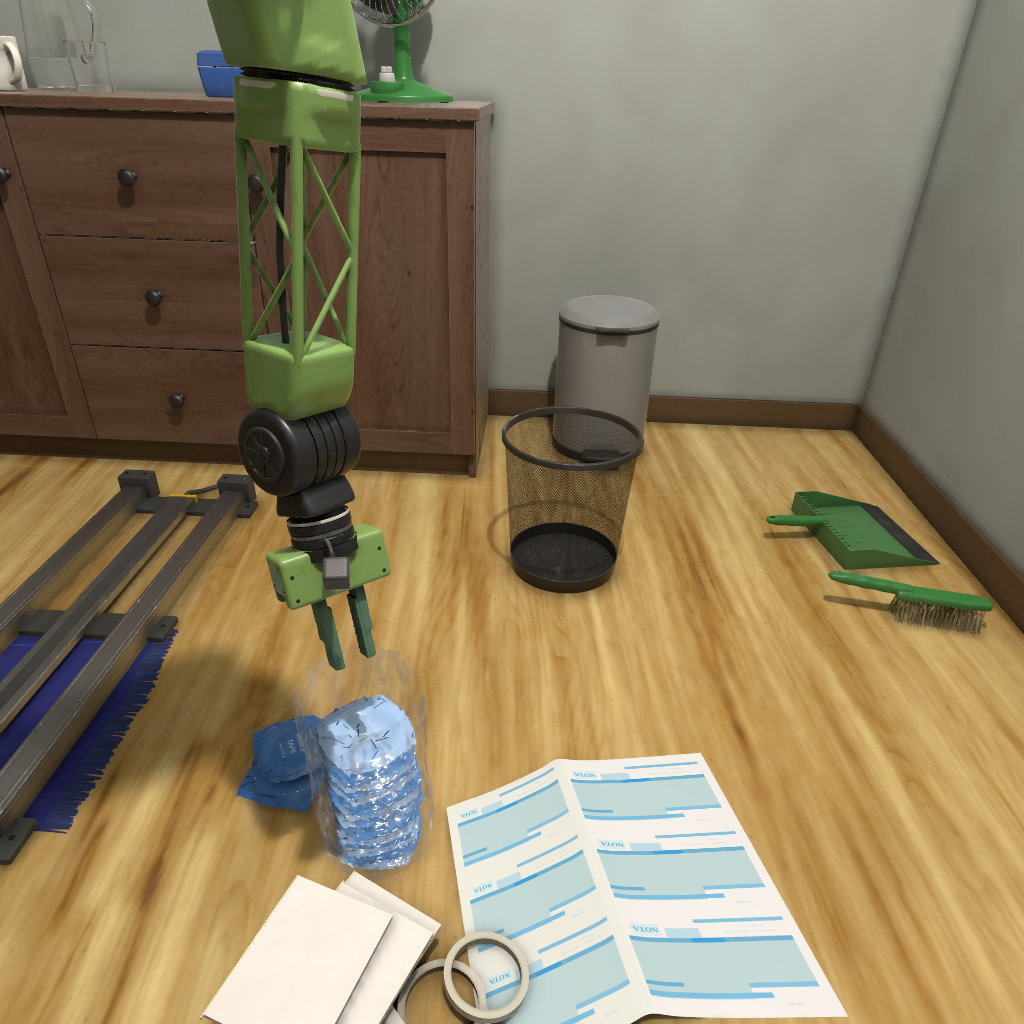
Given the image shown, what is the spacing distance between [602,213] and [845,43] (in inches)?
25.02

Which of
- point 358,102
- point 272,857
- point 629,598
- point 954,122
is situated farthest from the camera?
point 954,122

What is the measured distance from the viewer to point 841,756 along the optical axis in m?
1.081

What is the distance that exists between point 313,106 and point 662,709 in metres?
0.944

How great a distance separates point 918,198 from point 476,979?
1.931 meters

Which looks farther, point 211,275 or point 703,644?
point 211,275

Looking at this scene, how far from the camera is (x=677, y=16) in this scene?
1.636 m

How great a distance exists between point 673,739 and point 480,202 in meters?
1.163

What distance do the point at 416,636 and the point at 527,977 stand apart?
600mm

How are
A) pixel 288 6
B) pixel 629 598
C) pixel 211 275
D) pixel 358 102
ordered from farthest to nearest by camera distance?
pixel 211 275 → pixel 629 598 → pixel 358 102 → pixel 288 6

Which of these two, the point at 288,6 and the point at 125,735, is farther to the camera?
the point at 125,735

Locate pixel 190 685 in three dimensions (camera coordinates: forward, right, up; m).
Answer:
(1.172, -0.515, -0.278)

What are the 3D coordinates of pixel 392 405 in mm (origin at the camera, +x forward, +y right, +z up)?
(1701, -278, 248)

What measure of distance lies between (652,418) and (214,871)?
160.8 cm

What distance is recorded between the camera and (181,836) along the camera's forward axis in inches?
37.07

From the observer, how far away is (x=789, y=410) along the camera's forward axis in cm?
208.4

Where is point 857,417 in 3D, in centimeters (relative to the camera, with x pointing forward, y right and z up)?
(206.7, 97.7, 26.7)

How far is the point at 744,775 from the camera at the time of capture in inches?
41.23

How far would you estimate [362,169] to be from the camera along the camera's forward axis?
4.748 ft

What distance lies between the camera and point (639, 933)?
33.15 inches

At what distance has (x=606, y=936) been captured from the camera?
837 millimetres

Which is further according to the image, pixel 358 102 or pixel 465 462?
pixel 465 462

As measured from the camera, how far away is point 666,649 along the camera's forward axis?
1.275 m
